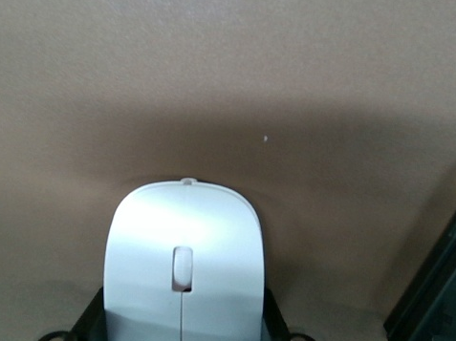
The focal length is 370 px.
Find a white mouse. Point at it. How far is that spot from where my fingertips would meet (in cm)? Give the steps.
Where the fingertips would meet: pixel (185, 306), depth: about 16.4 cm
White mouse: pixel (184, 267), depth: about 13.4 cm
Forward = object depth - fingertip depth = 13.4 - 16.4 = -3.0 cm
Right of the fingertips: about 0.2 cm
Down from the fingertips: about -2.6 cm
Straight-line distance = sqrt(forward^2 + right^2 + down^2) = sqrt((-3.0)^2 + 0.2^2 + (-2.6)^2) = 4.0 cm
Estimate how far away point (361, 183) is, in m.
0.137
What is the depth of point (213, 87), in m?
0.130
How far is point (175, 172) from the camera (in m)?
0.141
